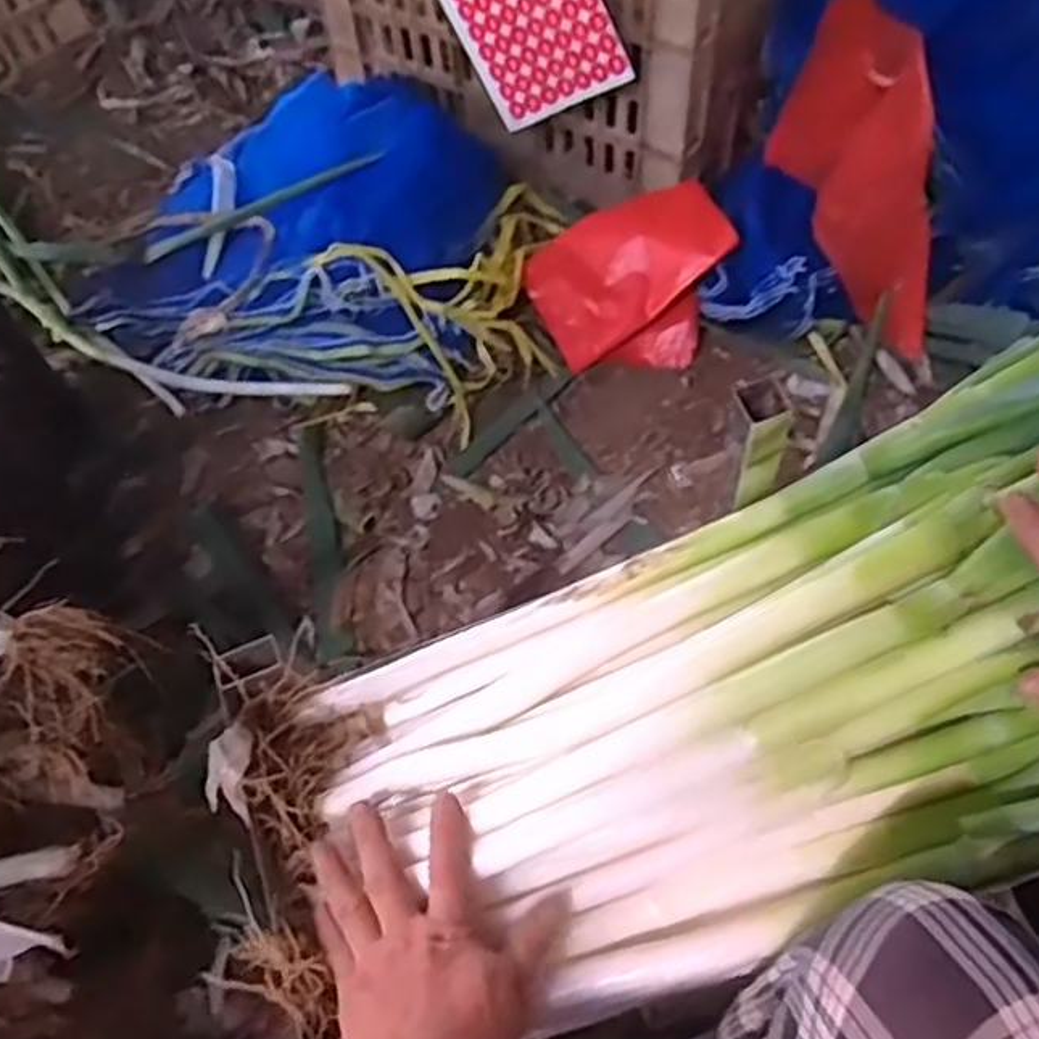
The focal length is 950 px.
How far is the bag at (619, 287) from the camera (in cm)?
103.2
